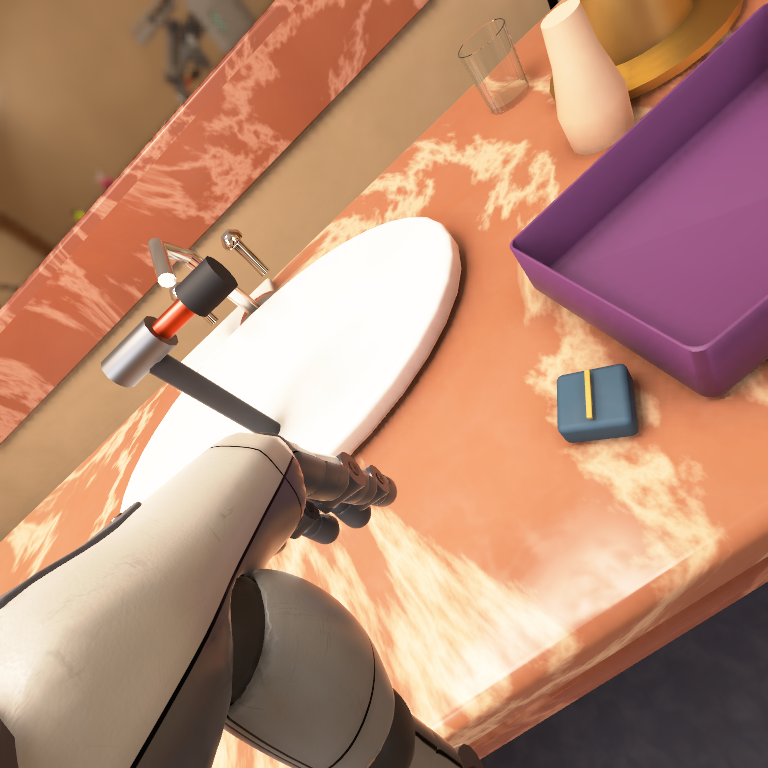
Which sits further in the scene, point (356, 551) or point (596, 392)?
point (356, 551)

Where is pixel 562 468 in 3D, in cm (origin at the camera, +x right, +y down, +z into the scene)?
(13.1, 6.2, 34.6)

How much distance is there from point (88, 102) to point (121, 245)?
358 mm

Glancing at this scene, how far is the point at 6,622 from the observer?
2.60 inches

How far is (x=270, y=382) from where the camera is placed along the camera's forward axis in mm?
604

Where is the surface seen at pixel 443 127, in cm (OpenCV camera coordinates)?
(9.6, -41.3, 76.0)

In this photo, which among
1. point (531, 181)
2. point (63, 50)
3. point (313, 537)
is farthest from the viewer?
point (63, 50)

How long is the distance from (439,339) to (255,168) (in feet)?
3.653

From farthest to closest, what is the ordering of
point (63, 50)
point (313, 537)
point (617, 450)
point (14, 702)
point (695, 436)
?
point (63, 50)
point (617, 450)
point (695, 436)
point (313, 537)
point (14, 702)

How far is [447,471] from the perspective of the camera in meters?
0.407

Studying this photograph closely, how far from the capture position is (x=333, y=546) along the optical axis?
0.441m

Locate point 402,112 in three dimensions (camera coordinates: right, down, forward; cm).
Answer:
(5.5, -81.0, 140.7)

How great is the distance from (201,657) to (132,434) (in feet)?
3.037

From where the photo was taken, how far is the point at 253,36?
1.179 metres

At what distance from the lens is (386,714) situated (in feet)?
0.330

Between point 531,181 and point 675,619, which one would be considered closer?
point 675,619

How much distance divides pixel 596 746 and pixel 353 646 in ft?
3.659

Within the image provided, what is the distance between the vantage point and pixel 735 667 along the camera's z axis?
2.782 ft

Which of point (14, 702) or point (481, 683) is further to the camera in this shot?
point (481, 683)

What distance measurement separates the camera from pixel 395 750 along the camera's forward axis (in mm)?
101

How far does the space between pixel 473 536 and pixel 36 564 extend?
2.832 ft

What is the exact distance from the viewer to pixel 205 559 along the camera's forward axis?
86 mm

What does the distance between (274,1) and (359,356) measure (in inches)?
44.96
